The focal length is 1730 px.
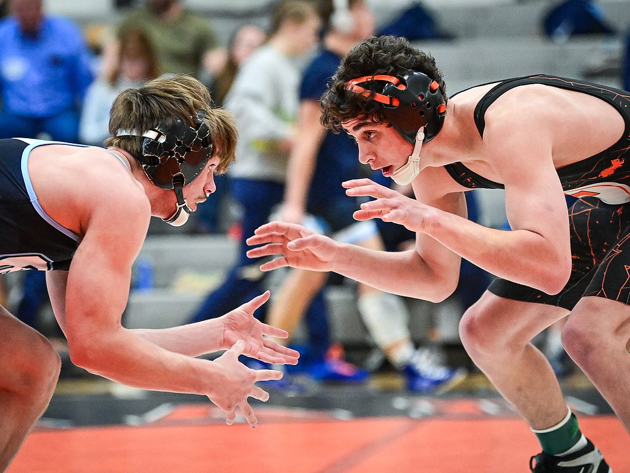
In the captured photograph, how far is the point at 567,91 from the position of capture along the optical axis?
5.45m

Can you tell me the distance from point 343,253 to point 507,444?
2.08m

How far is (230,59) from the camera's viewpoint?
13.6 meters

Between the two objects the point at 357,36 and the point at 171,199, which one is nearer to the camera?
the point at 171,199

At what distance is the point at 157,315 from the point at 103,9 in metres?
7.28

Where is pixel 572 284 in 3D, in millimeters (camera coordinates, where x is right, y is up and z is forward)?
(879, -162, 5919)

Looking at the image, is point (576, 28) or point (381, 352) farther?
point (576, 28)

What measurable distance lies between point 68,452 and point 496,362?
8.38 ft

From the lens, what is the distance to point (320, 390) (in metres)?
10.9

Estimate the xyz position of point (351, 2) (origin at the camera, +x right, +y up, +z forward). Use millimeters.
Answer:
(228, 1451, 10775)

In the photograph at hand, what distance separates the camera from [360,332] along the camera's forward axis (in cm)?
1278

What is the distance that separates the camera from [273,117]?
37.3 feet

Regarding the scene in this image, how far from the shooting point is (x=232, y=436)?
330 inches

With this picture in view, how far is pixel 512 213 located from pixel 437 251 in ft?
3.84

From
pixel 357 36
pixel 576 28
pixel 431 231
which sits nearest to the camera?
pixel 431 231

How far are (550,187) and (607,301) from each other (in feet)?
2.15

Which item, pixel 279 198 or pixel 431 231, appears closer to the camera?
pixel 431 231

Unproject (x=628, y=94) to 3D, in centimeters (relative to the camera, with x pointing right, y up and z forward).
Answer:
(104, 47, 576)

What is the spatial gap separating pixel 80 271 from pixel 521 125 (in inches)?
54.8

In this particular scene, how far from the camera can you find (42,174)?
4699 mm

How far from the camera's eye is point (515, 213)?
493 cm

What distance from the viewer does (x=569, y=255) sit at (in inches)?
194

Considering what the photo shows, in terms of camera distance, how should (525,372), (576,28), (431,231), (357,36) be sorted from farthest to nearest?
(576,28), (357,36), (525,372), (431,231)
